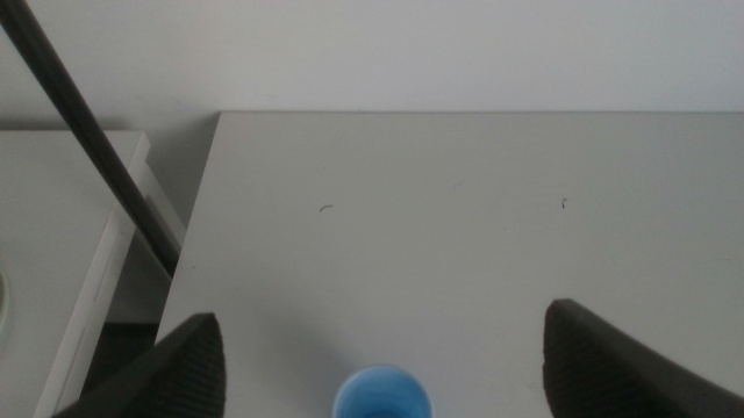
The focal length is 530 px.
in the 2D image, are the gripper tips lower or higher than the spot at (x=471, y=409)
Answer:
Higher.
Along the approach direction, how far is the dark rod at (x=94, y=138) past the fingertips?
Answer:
31.6cm.
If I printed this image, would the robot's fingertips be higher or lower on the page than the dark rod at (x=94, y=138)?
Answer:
Lower.
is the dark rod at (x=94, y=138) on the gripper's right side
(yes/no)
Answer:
No.
